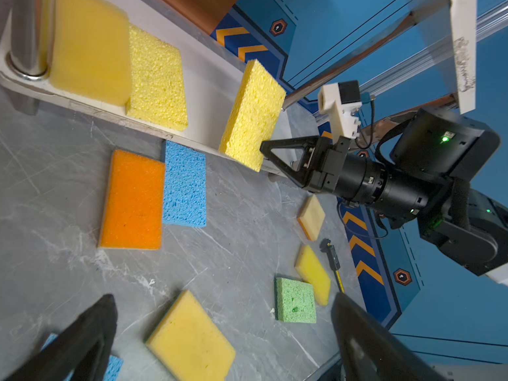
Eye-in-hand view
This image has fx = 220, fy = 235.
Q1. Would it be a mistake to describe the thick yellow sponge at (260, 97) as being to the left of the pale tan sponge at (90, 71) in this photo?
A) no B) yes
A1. B

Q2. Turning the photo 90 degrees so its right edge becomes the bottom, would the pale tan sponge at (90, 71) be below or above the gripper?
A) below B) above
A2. B

